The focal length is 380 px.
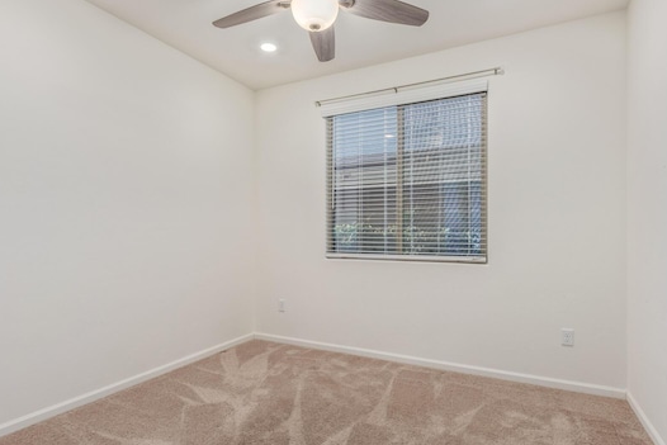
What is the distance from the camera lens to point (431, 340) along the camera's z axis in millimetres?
3158

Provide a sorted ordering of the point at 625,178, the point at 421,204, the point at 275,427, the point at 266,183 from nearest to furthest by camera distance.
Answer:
1. the point at 275,427
2. the point at 625,178
3. the point at 421,204
4. the point at 266,183

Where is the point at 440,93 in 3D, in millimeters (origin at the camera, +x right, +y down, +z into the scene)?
(874, -1058, 3162)

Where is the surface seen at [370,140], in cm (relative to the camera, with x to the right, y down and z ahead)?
(34, -76, 352)

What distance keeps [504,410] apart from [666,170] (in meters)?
1.61

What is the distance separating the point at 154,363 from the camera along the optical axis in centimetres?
288

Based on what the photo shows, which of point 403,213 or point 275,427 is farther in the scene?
point 403,213

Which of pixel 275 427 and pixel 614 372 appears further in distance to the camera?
pixel 614 372

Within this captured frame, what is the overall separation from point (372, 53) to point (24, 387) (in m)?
3.34

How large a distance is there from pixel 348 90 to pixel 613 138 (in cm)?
209

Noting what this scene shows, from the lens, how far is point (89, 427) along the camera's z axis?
82.7 inches

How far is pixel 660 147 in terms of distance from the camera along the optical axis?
2020mm

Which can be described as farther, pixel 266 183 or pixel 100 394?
pixel 266 183

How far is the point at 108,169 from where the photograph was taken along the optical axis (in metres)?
2.58

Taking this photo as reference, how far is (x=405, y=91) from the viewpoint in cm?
331

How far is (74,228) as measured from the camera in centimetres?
236

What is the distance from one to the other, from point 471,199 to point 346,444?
6.61 feet

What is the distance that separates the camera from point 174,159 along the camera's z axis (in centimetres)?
309

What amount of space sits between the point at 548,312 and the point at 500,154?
1219mm

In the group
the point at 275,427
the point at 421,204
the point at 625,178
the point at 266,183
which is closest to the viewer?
the point at 275,427

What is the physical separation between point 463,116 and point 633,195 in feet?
4.17

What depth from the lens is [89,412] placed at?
228cm

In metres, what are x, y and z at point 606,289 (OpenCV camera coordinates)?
(1.86, 0.46, 2.64)
